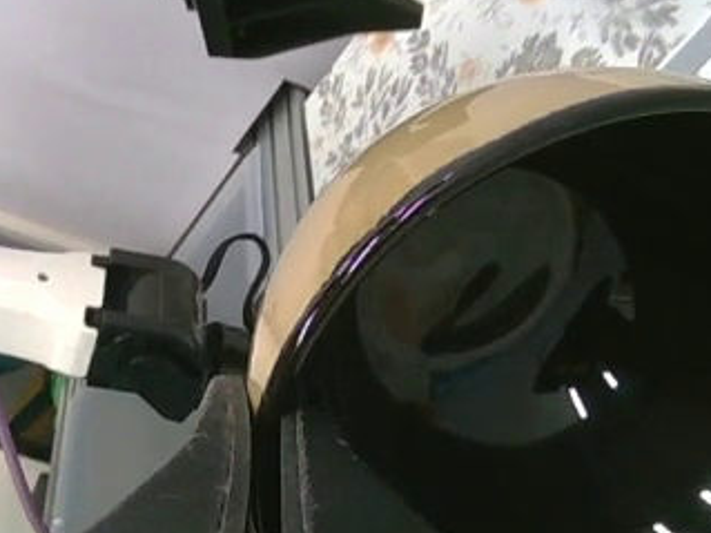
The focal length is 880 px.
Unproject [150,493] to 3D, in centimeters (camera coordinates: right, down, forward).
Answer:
(-2.2, 2.4, 9.2)

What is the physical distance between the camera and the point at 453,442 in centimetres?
18.9

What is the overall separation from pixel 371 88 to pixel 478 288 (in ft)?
1.630

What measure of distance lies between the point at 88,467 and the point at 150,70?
1.455 feet

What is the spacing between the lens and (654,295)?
184 millimetres

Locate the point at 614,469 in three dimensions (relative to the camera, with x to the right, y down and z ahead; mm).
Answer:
(54, 43, 187)

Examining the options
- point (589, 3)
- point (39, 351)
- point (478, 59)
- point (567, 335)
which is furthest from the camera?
point (478, 59)

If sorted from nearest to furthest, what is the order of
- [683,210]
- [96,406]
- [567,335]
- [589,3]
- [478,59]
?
[683,210] → [567,335] → [589,3] → [478,59] → [96,406]

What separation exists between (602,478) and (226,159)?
0.705 meters

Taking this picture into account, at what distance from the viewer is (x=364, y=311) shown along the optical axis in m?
0.177

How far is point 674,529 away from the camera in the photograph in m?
0.178

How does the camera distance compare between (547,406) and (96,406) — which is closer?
(547,406)

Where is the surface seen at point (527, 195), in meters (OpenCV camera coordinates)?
(0.033, -0.014, 0.176)

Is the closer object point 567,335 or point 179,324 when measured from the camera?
point 567,335

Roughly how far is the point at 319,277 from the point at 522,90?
1.66 inches

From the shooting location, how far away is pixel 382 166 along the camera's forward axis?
0.427ft

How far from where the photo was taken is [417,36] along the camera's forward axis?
2.057 feet

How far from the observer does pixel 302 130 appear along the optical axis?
0.753m

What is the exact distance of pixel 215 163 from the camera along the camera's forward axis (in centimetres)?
85.6

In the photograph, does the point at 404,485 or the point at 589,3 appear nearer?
the point at 404,485

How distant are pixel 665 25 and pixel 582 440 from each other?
0.950 feet

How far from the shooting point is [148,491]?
0.092 meters

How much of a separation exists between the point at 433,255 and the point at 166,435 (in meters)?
0.638
